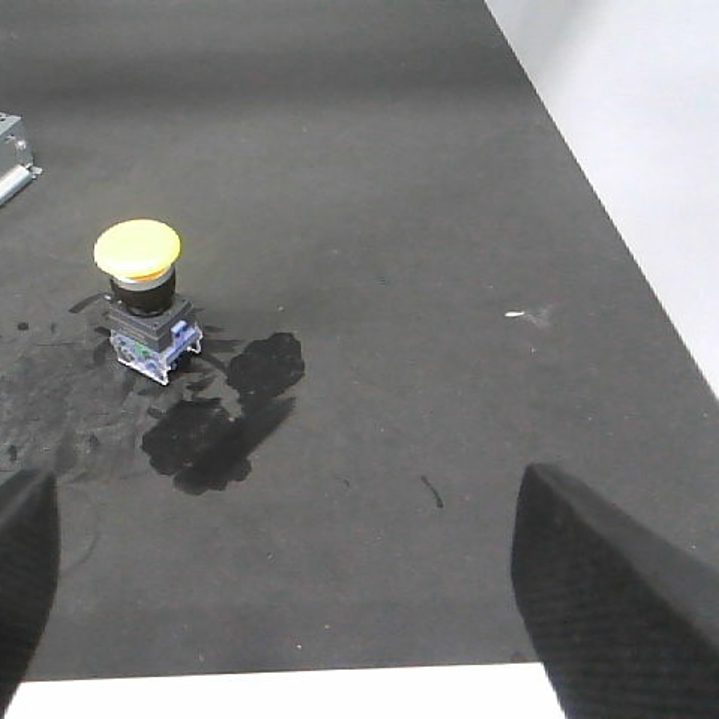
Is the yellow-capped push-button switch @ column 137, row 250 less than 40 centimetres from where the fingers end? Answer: Yes
